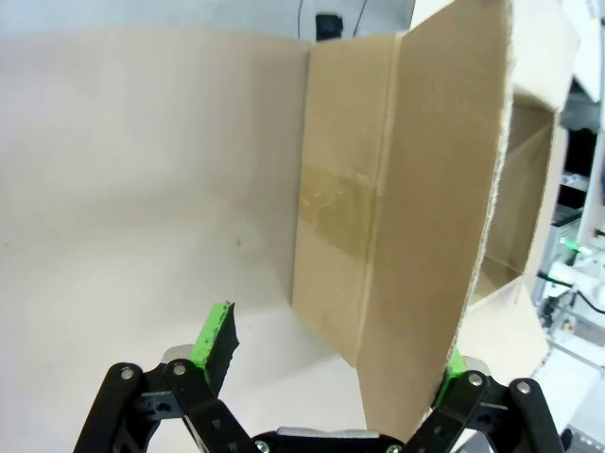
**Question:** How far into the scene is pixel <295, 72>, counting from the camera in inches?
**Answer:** 10.5 in

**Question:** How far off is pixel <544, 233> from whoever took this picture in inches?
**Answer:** 29.1 in

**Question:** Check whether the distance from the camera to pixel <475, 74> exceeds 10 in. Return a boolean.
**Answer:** False

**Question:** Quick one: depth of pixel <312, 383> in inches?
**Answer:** 16.0 in

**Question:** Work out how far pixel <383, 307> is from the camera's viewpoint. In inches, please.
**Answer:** 7.7 in

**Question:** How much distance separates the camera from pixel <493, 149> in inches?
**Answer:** 3.9 in

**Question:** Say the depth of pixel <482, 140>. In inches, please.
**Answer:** 4.1 in

